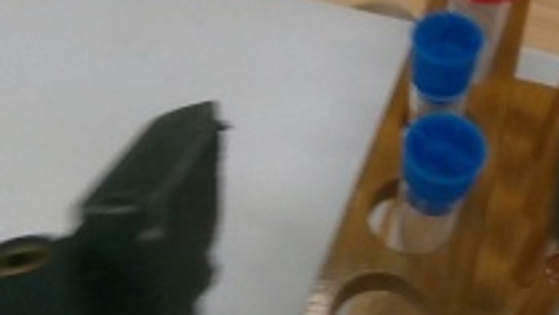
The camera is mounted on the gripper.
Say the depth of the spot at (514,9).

18.3 cm.

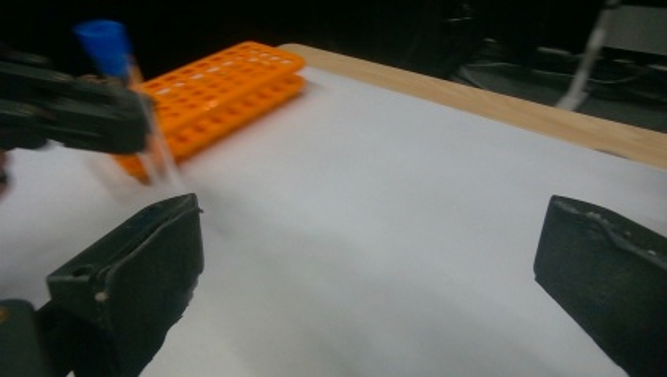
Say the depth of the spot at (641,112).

138.0 cm.

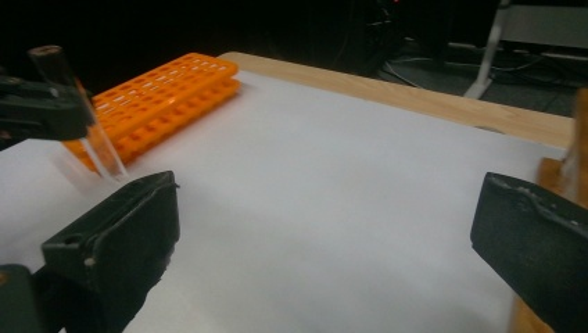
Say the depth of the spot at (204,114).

44.1 cm.

